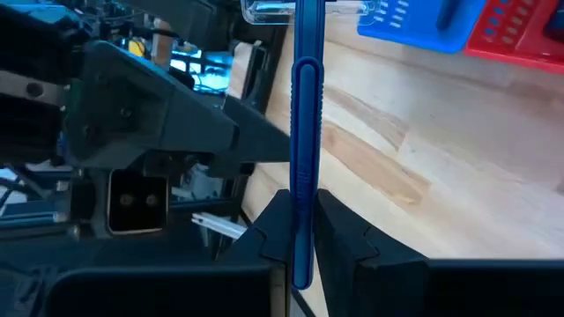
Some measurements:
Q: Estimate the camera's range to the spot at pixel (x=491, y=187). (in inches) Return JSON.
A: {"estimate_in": 9.7}
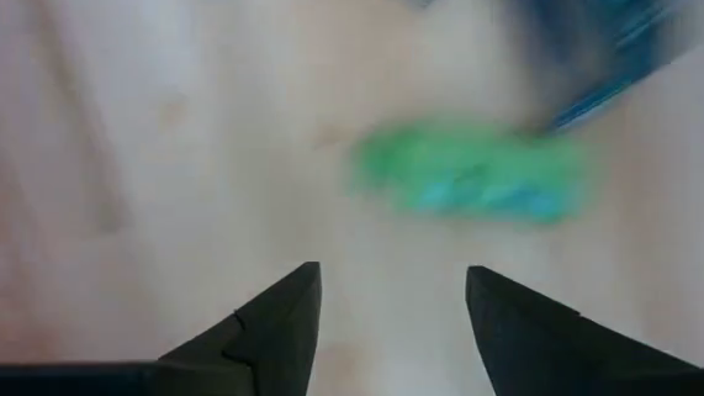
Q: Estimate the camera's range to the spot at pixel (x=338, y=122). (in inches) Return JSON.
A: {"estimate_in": 7.2}
